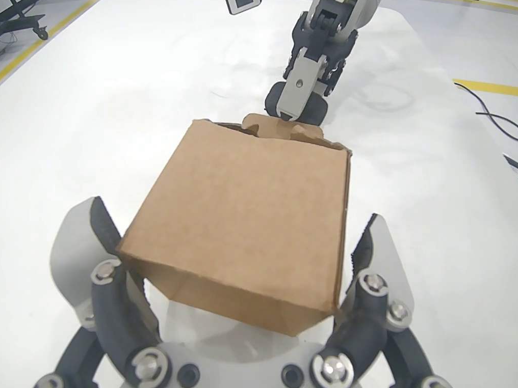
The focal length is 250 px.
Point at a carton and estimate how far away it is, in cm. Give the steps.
Position in the image: (249, 218)
Endpoints: (151, 187), (343, 244)
Span in pixels = sqrt((343 - 151)**2 + (244 - 187)**2) = 200 px
Real span ~ 8.3 cm
Distance from the camera = focal length * real span / span in pixels = 250 * 8.3 / 200 = 10.4 cm
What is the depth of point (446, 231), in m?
0.186
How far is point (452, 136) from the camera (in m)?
0.248
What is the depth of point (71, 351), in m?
0.071
